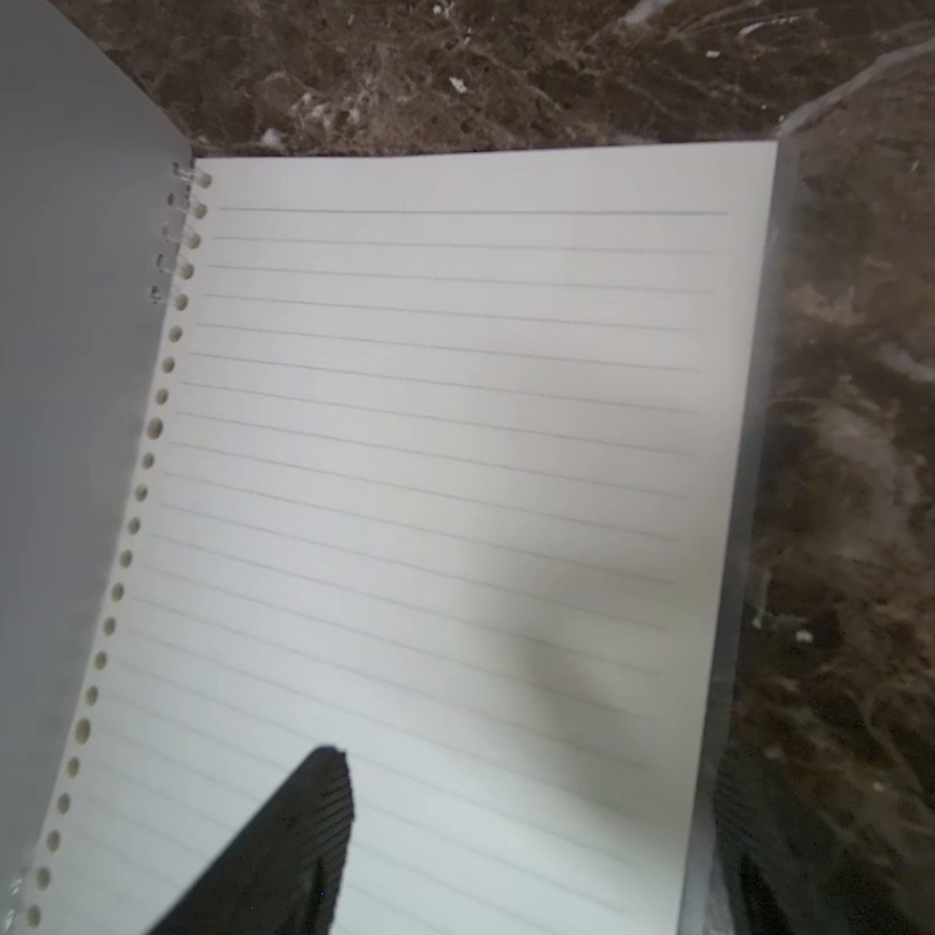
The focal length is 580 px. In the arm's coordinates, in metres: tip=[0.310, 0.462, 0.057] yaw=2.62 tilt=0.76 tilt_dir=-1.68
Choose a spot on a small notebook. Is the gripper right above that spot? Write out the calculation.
Small notebook: pixel (423, 545)
Where the gripper would land: (595, 723)
Offset right in the picture ≈ -0.044 m
Offset up in the picture ≈ 0.036 m
Picture right, in the arm's axes = (cos(yaw), sin(yaw)) = (cos(2.62), sin(2.62)) = (-0.867, 0.498)
Picture up, in the arm's axes = (-sin(yaw), cos(yaw)) = (-0.498, -0.867)
Move = offset right · picture right + offset up · picture up = -0.044 · (-0.867, 0.498) + 0.036 · (-0.498, -0.867) = (0.020, -0.053) m
Target = tip + move = (0.310, 0.462) + (0.020, -0.053) = (0.330, 0.409) m
Length of the move = √(0.020² + (-0.053)²) = 0.057 m
Lined up (within 0.02 m)? 0.057 ≥ 0.02, so no
